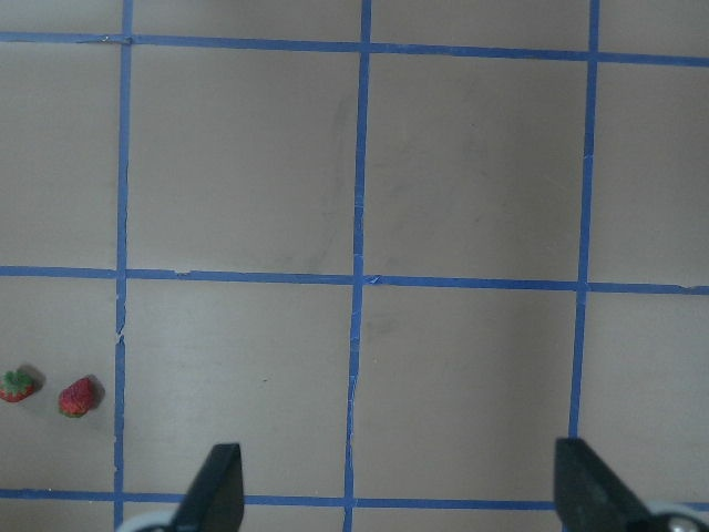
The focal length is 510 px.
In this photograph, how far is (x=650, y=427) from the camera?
21.35 inches

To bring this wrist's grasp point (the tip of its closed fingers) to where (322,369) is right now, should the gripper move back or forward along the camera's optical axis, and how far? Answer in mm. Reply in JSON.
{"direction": "forward", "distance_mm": 373}

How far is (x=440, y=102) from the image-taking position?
1.726 feet

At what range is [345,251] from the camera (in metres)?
0.529

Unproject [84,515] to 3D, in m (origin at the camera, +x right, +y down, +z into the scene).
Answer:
(-0.282, 0.258, 0.532)

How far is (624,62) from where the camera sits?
0.529 m

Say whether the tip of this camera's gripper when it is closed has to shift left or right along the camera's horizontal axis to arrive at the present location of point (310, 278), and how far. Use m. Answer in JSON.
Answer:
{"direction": "left", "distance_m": 0.059}

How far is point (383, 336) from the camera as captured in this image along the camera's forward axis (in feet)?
1.750

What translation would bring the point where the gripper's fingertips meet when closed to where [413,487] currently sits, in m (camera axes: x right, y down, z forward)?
(0.048, 0.172, 0.378)

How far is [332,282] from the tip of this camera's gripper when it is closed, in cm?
37.4

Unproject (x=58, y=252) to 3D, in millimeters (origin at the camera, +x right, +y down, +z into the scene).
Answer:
(-303, -16, 522)

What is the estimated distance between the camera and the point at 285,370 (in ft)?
1.747

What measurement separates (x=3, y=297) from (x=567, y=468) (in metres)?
0.567

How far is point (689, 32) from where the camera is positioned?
0.528 m

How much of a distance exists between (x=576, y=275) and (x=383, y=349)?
0.706 feet

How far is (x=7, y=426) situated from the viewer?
20.68 inches

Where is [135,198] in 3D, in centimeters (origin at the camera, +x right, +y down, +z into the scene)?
(-22.4, -7.0, 52.3)

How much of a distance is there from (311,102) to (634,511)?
48.0 centimetres

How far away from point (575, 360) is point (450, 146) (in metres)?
0.259

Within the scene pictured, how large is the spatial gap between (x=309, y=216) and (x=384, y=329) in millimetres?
140

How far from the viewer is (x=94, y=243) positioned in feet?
1.715

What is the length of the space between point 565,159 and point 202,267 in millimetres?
390
